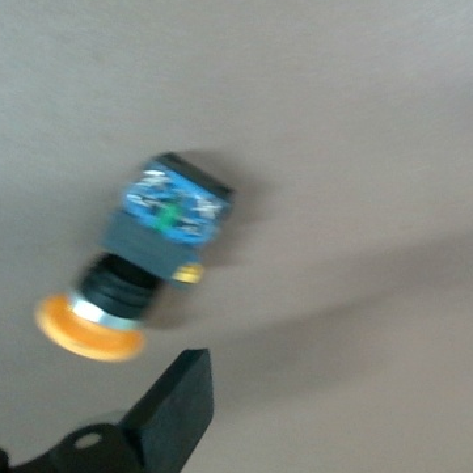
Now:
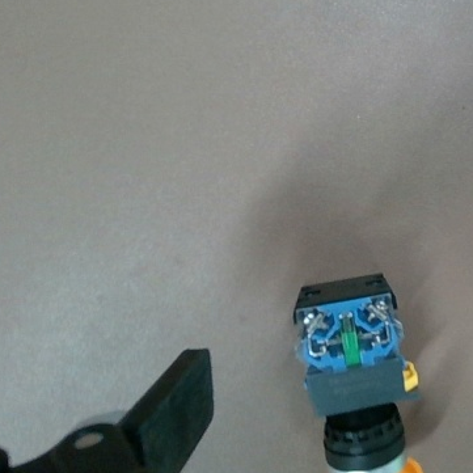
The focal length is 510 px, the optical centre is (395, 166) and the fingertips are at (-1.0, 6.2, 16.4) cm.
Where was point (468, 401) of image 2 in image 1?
[216, 328]
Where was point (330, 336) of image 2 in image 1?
[159, 197]
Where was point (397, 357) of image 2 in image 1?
[193, 251]
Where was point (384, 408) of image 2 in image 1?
[152, 278]
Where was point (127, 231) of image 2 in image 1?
[78, 3]
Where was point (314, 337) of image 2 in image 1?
[146, 189]
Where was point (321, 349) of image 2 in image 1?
[144, 201]
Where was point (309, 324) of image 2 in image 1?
[152, 177]
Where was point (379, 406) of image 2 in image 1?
[149, 274]
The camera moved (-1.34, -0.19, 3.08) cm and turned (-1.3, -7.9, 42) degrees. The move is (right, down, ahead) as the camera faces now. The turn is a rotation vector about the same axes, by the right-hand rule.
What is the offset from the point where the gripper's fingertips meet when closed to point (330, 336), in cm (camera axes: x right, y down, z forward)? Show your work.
Match in image 1: (159, 197)
Lens distortion: small
Corrected for the turn = (159, 197) rotated by (1.3, 7.9, -42) degrees = (307, 304)
Parallax in y = 304 - 336 = -32 px
Pixels from centre = 304 - 166 = 138 px
Depth = (focal length * move down - pixels from centre * move ahead) / parallax = (510 * (-0.19) - 138 * 3.08) / (-32) = (-96.9 - 425.04) / (-32) = -521.94 / (-32) = 16.3 cm
Right of the camera = (x - centre x) * depth / focal length = (330 - 395) * 16.3 / 510 = -2.1 cm
Down from the camera = (y - centre y) * depth / focal length = (336 - 166) * 16.3 / 510 = 5.4 cm
From the fingertips = (right, down, depth) - fingertips = (-2.1, 5.4, 16.3) - (-1.0, 6.2, 16.4) = (-1.1, -0.8, -0.1) cm
Between the fingers? yes
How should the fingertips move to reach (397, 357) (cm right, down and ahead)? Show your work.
Match in image 1: (193, 251)
Lens distortion: small
Corrected for the turn = (193, 251) rotated by (1.3, 7.9, -42) degrees = (365, 322)
Parallax in y = 322 - 357 = -35 px
Pixels from centre = 322 - 166 = 156 px
Depth = (focal length * move down - pixels from centre * move ahead) / parallax = (510 * (-0.19) - 156 * 3.08) / (-35) = (-96.9 - 480.48) / (-35) = -577.38 / (-35) = 16.5 cm
Right of the camera = (x - centre x) * depth / focal length = (397 - 395) * 16.5 / 510 = 0.1 cm
Down from the camera = (y - centre y) * depth / focal length = (357 - 166) * 16.5 / 510 = 6.2 cm
From the fingertips = (right, down, depth) - fingertips = (0.1, 6.2, 16.5) - (-1.0, 6.2, 16.4) = (1.1, 0.0, 0.1) cm
Between the fingers? yes
